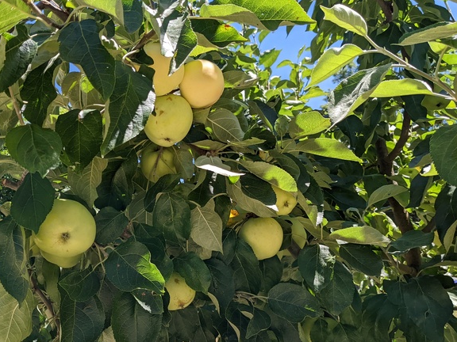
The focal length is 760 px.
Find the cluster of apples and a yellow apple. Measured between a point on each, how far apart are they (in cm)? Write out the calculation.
Cluster of apples: at (175, 108), depth ≈ 83.8 cm
Yellow apple: at (66, 229), depth ≈ 80.0 cm
Gap across the image ≈ 17.7 cm
Depth gap = 83.8 - 80.0 = 3.8 cm
Distance = √(gap across the image² + depth gap²) = √(17.7² + 3.8²) = 18.1 cm
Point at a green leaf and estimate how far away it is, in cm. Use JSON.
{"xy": [261, 6], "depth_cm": 77.2}
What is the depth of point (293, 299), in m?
0.920
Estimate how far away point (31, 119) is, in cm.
75.1
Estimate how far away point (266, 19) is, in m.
0.770
